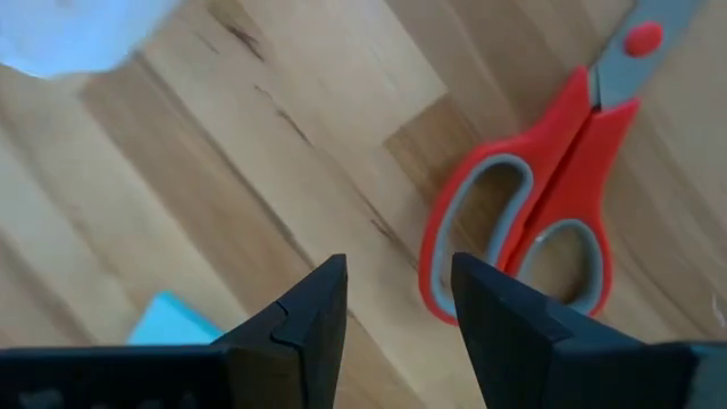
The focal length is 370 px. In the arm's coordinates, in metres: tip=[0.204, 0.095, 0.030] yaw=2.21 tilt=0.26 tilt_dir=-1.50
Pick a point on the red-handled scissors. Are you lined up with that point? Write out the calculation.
Red-handled scissors: at (534, 216)
Spot straight below the gripper: (419, 229)
Gap right in the image ≈ 0.043 m
Gap up in the image ≈ 0.008 m
Image right, in the arm's axes = (cos(yaw), sin(yaw)) = (cos(2.21), sin(2.21)) = (-0.597, 0.803)
Image up, in the arm's axes = (-sin(yaw), cos(yaw)) = (-0.803, -0.597)
Move = gap right · image right + gap up · image up = 0.043 · (-0.597, 0.803) + 0.008 · (-0.803, -0.597) = (-0.032, 0.030) m
New position = tip + move = (0.204, 0.095) + (-0.032, 0.030) = (0.172, 0.125) m
Length of the move = √((-0.032)² + 0.030²) = 0.044 m
Lined up (within 0.02 m)? 0.044 ≥ 0.02, so no
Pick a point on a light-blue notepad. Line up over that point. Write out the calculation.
Light-blue notepad: at (170, 322)
Spot straight below the gripper: (419, 229)
Gap right in the image ≈ -0.120 m
Gap up in the image ≈ -0.054 m
Image right, in the arm's axes = (cos(yaw), sin(yaw)) = (cos(2.21), sin(2.21)) = (-0.597, 0.803)
Image up, in the arm's axes = (-sin(yaw), cos(yaw)) = (-0.803, -0.597)
Move = gap right · image right + gap up · image up = -0.120 · (-0.597, 0.803) + (-0.054) · (-0.803, -0.597) = (0.115, -0.064) m
New position = tip + move = (0.204, 0.095) + (0.115, -0.064) = (0.319, 0.031) m
Length of the move = √(0.115² + (-0.064)²) = 0.132 m
Lined up to begin with (within 0.02 m)? 0.132 ≥ 0.02, so no
